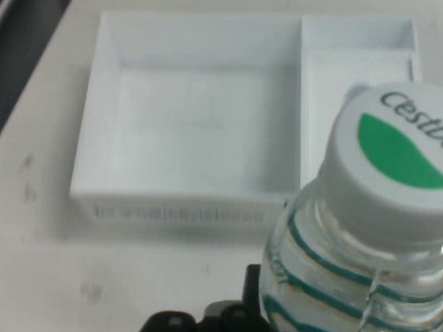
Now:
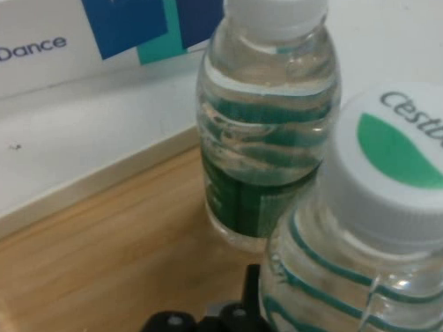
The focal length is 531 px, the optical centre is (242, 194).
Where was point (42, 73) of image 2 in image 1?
[243, 234]
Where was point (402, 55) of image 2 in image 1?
out of view
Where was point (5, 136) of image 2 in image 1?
[206, 267]
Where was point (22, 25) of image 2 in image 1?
[245, 214]
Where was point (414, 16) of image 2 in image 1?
out of view
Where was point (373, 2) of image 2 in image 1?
out of view
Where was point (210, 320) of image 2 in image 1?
on the gripper
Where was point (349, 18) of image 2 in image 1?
out of view
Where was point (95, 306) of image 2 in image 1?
out of view
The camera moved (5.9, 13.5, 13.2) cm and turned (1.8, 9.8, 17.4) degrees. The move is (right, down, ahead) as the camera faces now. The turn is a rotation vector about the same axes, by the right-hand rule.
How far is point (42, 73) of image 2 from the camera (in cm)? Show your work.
Match in image 1: (243, 234)
Lens distortion: small
Corrected for the turn = (243, 234) rotated by (-1.8, -9.8, -17.4) degrees = (167, 263)
Disparity in y = 263 - 73 = 190 px
Pixels from centre = 263 - 194 = 69 px
Depth = (focal length * move down - pixels from centre * move ahead) / disparity = (531 * 13.5 - 69 * 13.2) / 190 = (7168.5 - 910.8) / 190 = 6257.7 / 190 = 32.9 cm
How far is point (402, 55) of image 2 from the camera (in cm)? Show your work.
Match in image 1: out of view, so can't triangulate
Estimated depth ~ 36.6 cm
